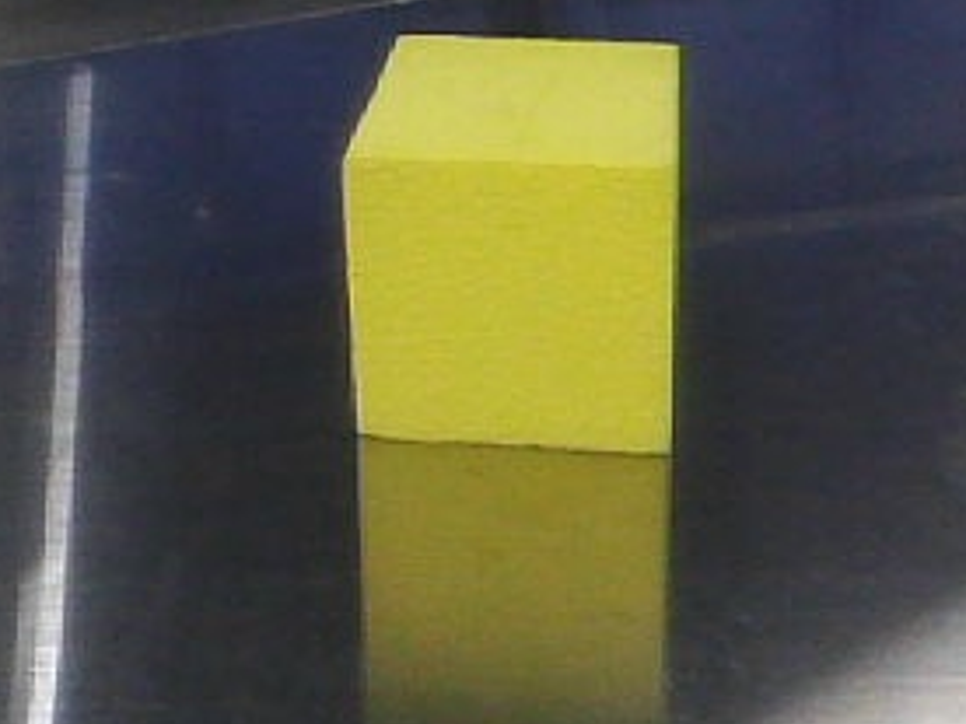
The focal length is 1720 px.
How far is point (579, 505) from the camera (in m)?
0.327
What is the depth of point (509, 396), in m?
0.322
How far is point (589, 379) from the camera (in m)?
0.318
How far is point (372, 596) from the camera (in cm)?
34.3
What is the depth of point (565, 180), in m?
0.306
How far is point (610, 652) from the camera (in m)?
0.340
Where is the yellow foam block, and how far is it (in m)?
(512, 201), 0.307 m
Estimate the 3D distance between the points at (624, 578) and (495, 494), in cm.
3.0
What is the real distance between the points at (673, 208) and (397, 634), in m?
0.109
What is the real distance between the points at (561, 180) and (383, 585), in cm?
9.5
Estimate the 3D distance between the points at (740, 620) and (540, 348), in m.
0.061
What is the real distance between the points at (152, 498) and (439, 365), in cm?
5.8
